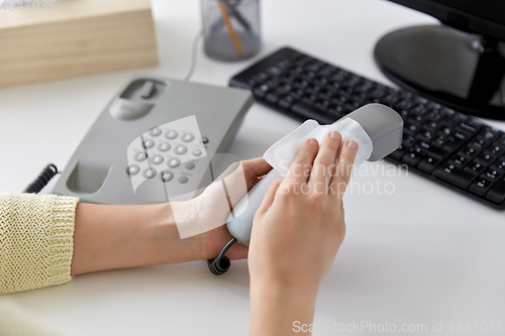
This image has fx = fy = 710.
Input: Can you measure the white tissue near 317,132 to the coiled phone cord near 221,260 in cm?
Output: 14.4 centimeters
